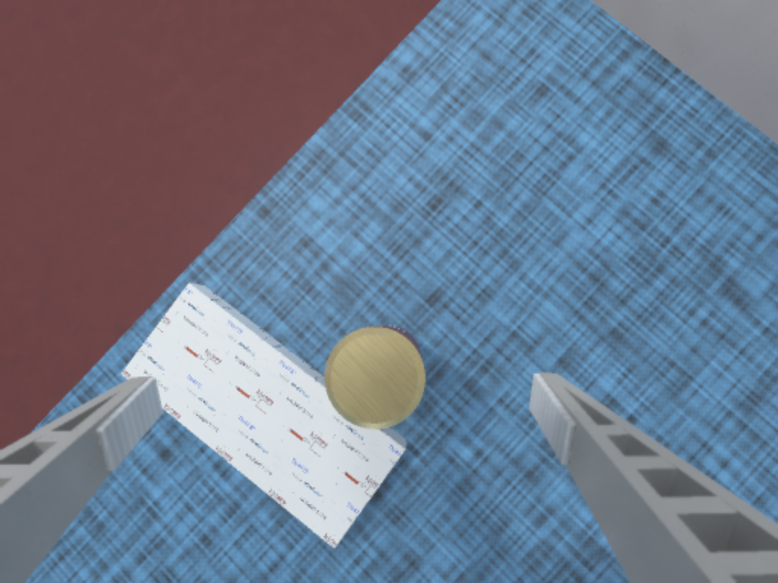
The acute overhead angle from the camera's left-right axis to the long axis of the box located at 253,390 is 36 degrees.
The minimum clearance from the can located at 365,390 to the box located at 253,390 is 20 millimeters.
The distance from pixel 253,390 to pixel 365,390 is 150 millimeters.
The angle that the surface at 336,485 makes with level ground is 0 degrees.
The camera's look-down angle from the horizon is 84 degrees.
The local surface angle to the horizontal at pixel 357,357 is 0 degrees.
